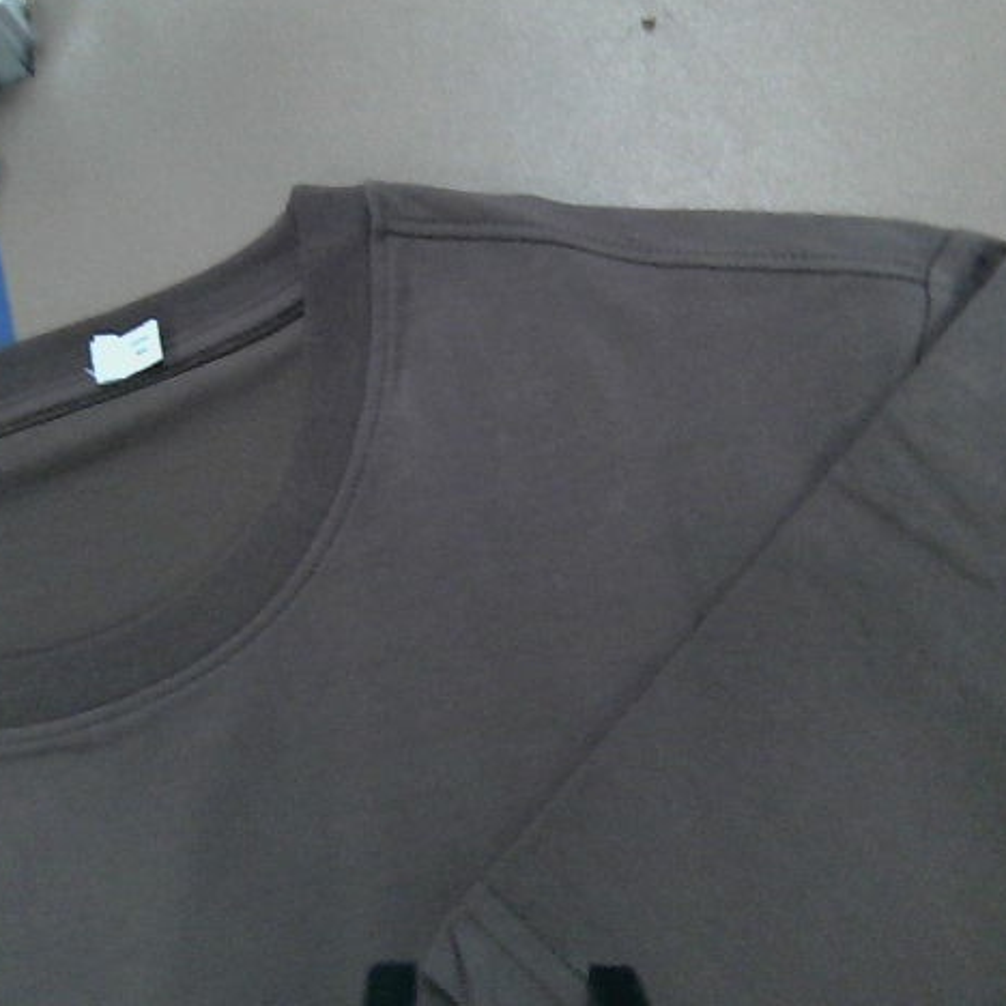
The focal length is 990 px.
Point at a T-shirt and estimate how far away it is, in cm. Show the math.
Position in the image: (547, 592)
Endpoints: (414, 185), (414, 961)
Size in the image = 961 - 185 = 776 px
Real size ≈ 18.2 cm
Depth = focal length × real size / size in the image = 990 × 18.2 / 776 = 23.2 cm
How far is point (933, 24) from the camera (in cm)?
23.8
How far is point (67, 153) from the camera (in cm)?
27.3
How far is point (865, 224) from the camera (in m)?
0.23
